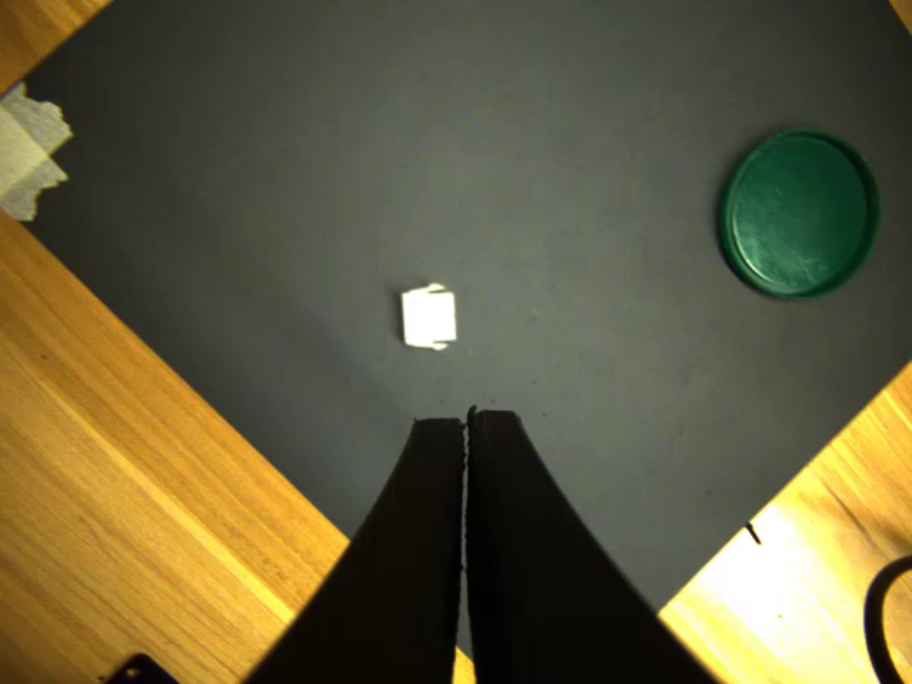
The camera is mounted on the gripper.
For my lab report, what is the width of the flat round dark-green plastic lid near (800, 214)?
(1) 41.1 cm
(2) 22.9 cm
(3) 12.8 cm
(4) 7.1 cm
(4) 7.1 cm

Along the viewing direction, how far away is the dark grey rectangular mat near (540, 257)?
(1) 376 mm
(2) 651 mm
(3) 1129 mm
(1) 376 mm

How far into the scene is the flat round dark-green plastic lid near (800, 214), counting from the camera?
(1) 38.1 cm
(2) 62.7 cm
(1) 38.1 cm

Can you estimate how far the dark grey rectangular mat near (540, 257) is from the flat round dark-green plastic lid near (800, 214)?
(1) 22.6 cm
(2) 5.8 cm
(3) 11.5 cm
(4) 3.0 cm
(3) 11.5 cm

